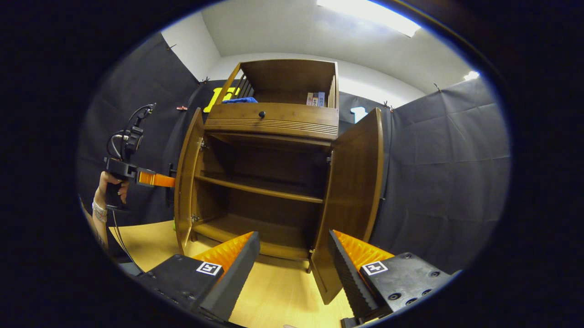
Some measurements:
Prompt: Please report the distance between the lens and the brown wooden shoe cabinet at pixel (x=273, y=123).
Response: 52.1 centimetres

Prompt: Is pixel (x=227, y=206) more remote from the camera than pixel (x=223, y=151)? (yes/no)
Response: yes

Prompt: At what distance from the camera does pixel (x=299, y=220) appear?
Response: 84.0 centimetres

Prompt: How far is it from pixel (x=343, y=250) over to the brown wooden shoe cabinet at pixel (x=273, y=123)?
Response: 51.3 centimetres

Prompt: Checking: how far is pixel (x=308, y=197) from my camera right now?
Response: 52.8 centimetres

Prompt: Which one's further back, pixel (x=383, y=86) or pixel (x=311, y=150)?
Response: pixel (x=383, y=86)

